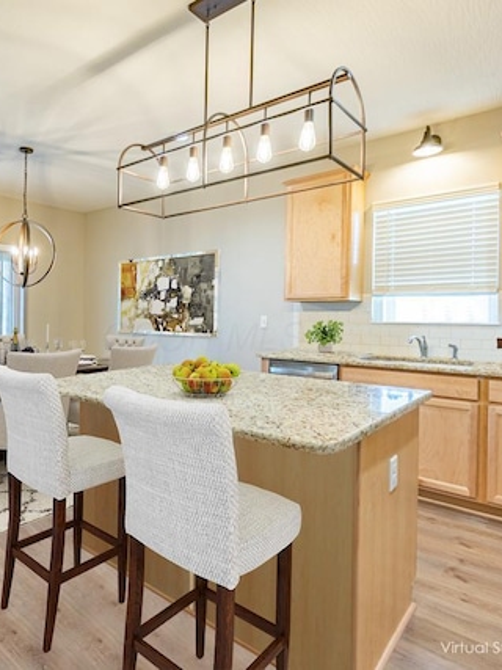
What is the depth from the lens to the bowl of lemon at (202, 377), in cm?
182.6
